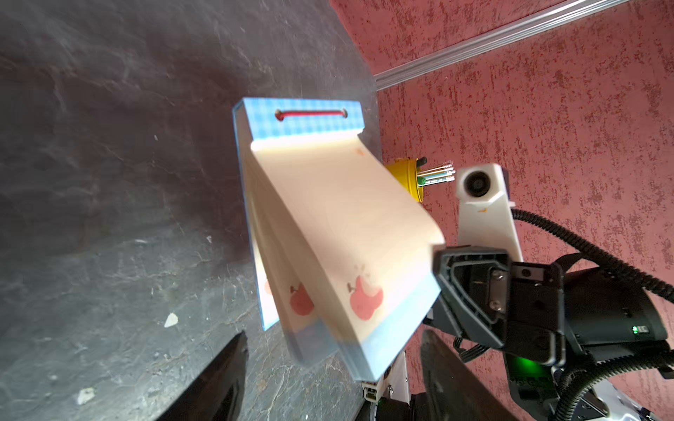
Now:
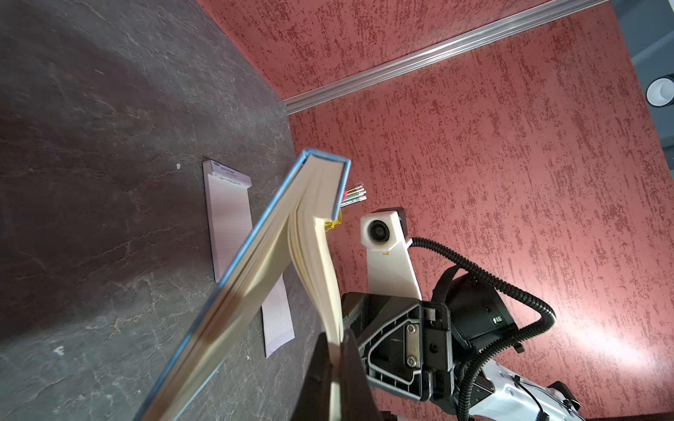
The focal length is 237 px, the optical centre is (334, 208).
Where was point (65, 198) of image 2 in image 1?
[218, 126]
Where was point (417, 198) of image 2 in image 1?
[516, 187]
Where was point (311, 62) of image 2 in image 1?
[409, 31]
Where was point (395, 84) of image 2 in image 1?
[506, 53]
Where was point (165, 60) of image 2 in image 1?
[285, 25]
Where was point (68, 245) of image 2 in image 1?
[218, 163]
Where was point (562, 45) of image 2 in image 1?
out of view
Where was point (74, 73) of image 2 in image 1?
[228, 29]
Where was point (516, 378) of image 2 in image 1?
[644, 411]
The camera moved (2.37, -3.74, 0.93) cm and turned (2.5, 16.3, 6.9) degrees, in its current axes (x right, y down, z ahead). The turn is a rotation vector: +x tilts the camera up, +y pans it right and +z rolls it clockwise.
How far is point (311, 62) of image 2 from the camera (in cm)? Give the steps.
Match in image 1: (409, 31)
Lens distortion: small, but non-square pixels can throw off triangulation
Depth by eye ≈ 63.7 cm
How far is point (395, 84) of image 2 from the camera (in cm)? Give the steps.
Match in image 1: (506, 53)
Lens distortion: small, but non-square pixels can throw off triangulation
Depth by eye ≈ 74.5 cm
